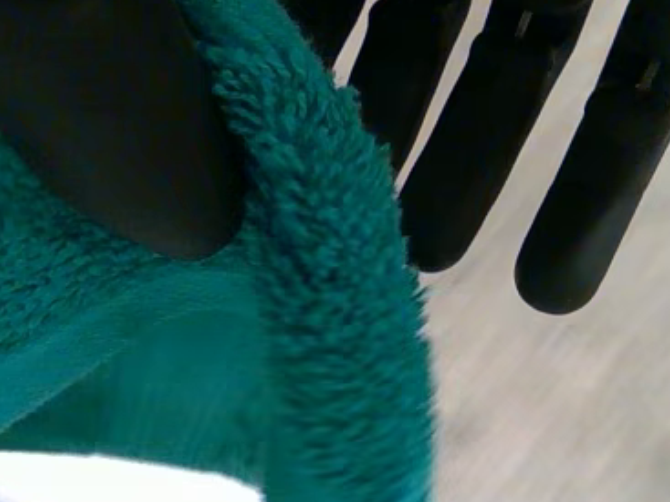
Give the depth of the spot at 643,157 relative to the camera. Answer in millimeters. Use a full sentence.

In this image, the depth of the spot at 643,157 is roughly 120 mm.

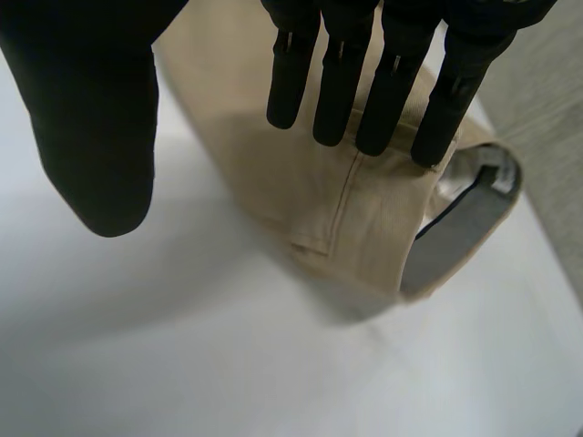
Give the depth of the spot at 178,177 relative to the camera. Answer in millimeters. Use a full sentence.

In this image, the depth of the spot at 178,177 is roughly 202 mm.

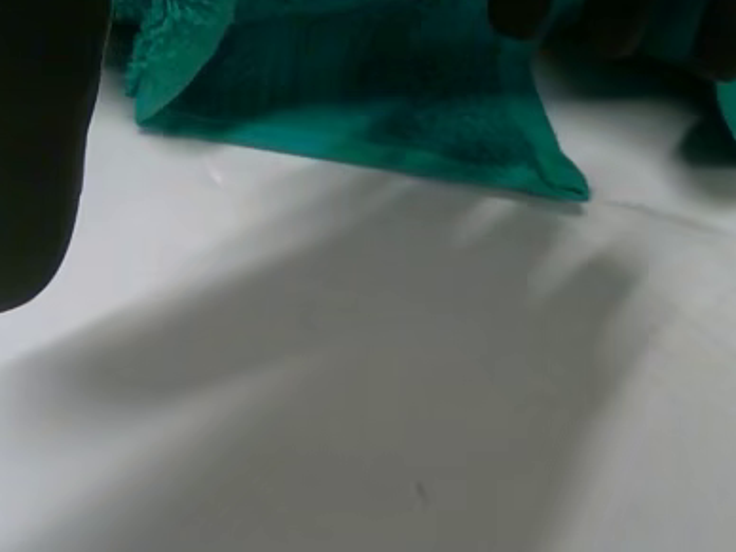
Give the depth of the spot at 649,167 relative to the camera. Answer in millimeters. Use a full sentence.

In this image, the depth of the spot at 649,167 is roughly 249 mm.

